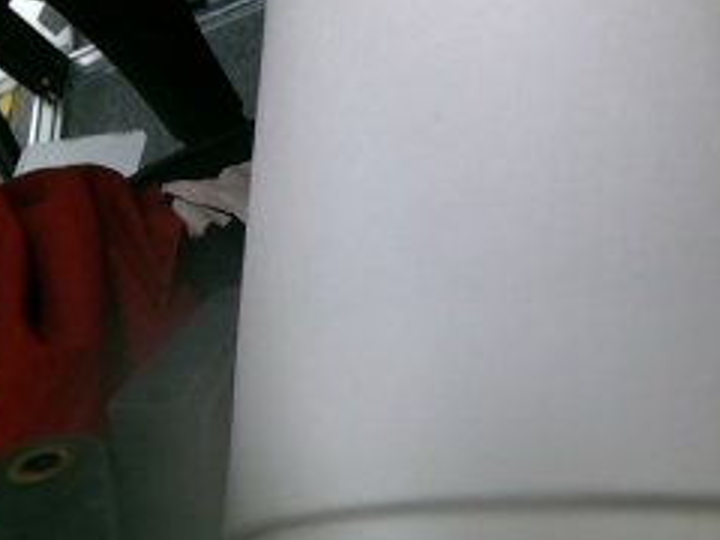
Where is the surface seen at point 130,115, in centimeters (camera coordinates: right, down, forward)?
(-45.6, -31.2, 138.9)

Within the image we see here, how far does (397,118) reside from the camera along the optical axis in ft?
0.21

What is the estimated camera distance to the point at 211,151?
18.60 inches

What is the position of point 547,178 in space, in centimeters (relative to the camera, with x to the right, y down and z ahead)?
(1.7, -0.8, 5.8)

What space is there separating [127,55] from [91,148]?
30.09 inches

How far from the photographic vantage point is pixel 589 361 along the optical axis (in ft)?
0.17

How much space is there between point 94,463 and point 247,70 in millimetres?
1270

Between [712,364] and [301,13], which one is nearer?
[712,364]

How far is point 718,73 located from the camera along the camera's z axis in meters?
0.06

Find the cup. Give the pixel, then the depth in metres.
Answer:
(538, 265), 0.055 metres

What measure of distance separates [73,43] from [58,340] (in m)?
1.56

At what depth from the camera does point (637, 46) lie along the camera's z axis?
61 mm

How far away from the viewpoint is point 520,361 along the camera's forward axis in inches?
2.09

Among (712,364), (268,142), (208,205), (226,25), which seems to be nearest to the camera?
(712,364)

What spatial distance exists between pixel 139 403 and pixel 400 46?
0.147 ft

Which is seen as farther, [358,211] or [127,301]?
[127,301]

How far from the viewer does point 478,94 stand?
0.201ft

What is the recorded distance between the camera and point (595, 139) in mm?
58
